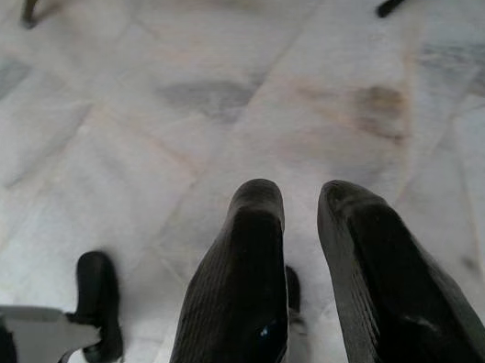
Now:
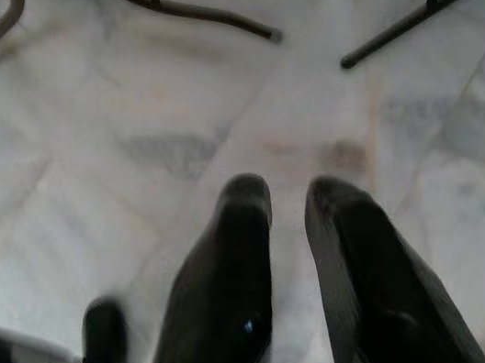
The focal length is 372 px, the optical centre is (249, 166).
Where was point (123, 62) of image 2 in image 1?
[162, 16]
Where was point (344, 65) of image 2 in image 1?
[379, 13]
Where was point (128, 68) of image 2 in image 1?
[166, 20]
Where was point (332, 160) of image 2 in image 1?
[367, 105]
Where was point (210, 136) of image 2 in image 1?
[246, 82]
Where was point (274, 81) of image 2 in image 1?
[309, 29]
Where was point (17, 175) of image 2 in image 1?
[60, 120]
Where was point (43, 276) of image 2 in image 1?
[83, 214]
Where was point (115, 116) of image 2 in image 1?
[154, 65]
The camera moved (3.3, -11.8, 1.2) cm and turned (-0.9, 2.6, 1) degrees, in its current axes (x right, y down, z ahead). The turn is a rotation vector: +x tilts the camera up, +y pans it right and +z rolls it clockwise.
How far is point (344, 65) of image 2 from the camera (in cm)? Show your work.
In image 1: (379, 13)
Lens distortion: small
Corrected for the turn = (379, 13) rotated by (0.9, -2.6, -1) degrees = (358, 6)
Parallax in y = 6 - 65 = -59 px
Pixels from centre = 6 - 166 = -160 px
Depth = (focal length × move down - pixels from centre × move ahead) / parallax = (372 × (-11.8) - (-160) × 1.2) / (-59) = (-4389.6 - (-192)) / (-59) = -4197.6 / (-59) = 71.1 cm
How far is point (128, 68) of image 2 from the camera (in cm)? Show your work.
In image 1: (166, 20)
Lens distortion: small
Corrected for the turn = (166, 20) rotated by (0.9, -2.6, -1) degrees = (145, 13)
Parallax in y = 13 - 68 = -55 px
Pixels from centre = 13 - 166 = -153 px
Depth = (focal length × move down - pixels from centre × move ahead) / parallax = (372 × (-11.8) - (-153) × 1.2) / (-55) = (-4389.6 - (-183.6)) / (-55) = -4206 / (-55) = 76.5 cm
